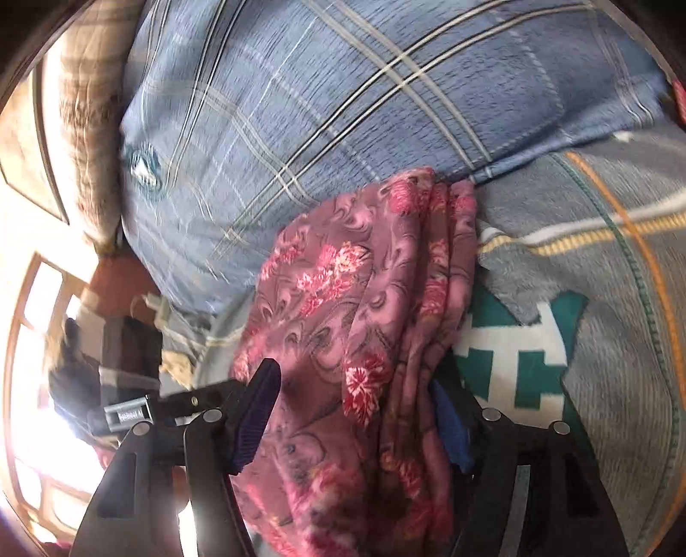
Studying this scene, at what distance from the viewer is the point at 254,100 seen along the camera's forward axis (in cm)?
17.9

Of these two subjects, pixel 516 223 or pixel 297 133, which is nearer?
pixel 516 223

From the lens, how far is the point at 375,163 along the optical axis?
7.51 inches

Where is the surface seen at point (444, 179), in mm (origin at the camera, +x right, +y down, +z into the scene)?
(74, -85, 179)

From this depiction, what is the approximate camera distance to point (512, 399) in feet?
0.303

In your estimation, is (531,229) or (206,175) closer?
(531,229)

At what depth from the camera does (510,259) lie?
12.5 cm

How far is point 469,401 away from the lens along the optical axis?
0.083m

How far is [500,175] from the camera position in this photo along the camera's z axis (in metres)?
0.158

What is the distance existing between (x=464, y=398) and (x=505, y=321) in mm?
50

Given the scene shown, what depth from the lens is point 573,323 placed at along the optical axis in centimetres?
8.4

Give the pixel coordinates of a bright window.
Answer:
(34, 343)

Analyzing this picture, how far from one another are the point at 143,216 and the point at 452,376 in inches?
24.37

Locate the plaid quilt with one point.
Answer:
(343,107)

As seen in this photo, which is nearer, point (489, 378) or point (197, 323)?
point (489, 378)

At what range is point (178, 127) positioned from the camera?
0.228 metres

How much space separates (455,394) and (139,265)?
105.8 centimetres

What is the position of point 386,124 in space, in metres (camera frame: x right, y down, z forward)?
(0.029, -0.120, 0.161)

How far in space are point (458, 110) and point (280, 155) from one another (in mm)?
161
